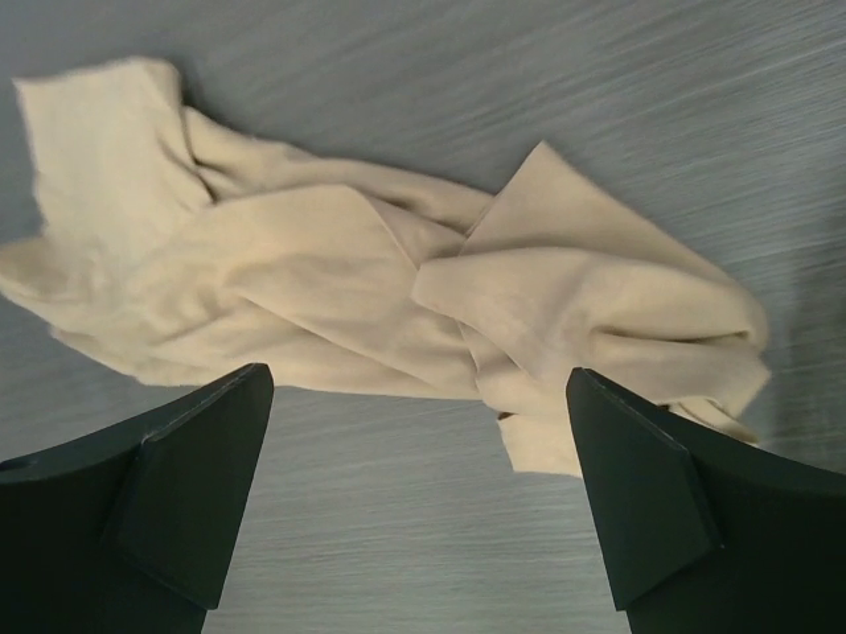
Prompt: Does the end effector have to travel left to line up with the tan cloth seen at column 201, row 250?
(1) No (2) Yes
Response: (2) Yes

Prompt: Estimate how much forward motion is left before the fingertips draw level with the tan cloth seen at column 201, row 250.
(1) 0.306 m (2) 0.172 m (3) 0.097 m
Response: (2) 0.172 m

